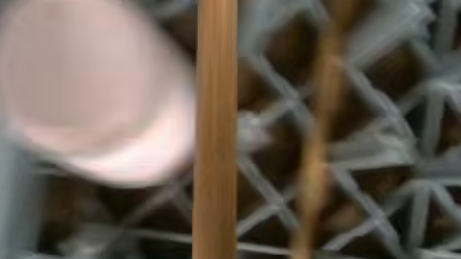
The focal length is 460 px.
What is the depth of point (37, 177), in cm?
24.0
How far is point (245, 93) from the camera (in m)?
0.251
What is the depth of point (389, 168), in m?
0.254
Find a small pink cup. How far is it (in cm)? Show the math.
Position in the image: (83, 76)
Endpoints: (30, 147), (153, 24)
Span in the image = sqrt((153 - 30)^2 + (147 - 24)^2) = 174 px
Actual span ≈ 5.8 cm
Depth = focal length * actual span / span in the image = 460 * 5.8 / 174 = 15.3 cm
